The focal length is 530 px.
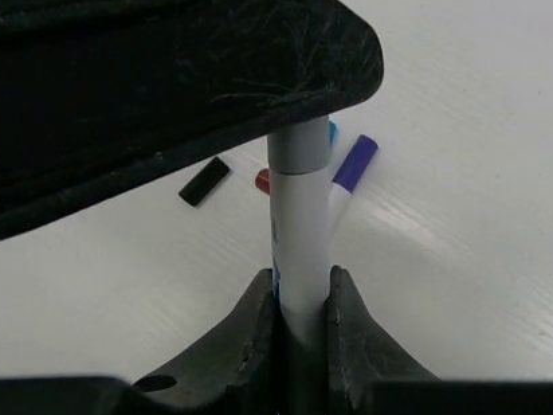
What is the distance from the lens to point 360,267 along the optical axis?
0.889 feet

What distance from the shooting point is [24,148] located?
7.2 cm

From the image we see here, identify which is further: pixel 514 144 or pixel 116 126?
pixel 514 144

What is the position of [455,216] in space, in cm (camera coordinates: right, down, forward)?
(9.1, 0.5, 26.2)

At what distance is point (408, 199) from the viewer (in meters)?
0.270

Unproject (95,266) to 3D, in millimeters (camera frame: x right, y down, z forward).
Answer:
(-103, 34, 314)

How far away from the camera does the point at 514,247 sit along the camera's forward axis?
0.251m

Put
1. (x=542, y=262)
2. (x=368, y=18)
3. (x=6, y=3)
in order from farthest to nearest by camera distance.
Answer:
(x=368, y=18)
(x=542, y=262)
(x=6, y=3)

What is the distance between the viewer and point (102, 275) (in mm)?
312

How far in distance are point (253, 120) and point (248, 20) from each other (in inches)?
0.60

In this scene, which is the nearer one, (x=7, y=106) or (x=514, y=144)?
(x=7, y=106)

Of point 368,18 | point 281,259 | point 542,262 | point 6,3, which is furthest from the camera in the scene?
point 368,18

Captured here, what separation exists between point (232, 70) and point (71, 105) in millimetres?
24

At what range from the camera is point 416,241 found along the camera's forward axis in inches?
10.44

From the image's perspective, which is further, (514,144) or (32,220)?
(514,144)

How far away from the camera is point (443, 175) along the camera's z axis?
26.7 centimetres

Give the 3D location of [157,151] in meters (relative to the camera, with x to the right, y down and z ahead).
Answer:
(-0.017, -0.008, 0.079)

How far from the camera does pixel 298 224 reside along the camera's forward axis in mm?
106

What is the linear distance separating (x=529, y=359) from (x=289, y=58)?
216 mm

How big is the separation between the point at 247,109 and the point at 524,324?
0.698 ft

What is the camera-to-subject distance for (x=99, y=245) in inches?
12.44

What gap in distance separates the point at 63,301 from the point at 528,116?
0.276m
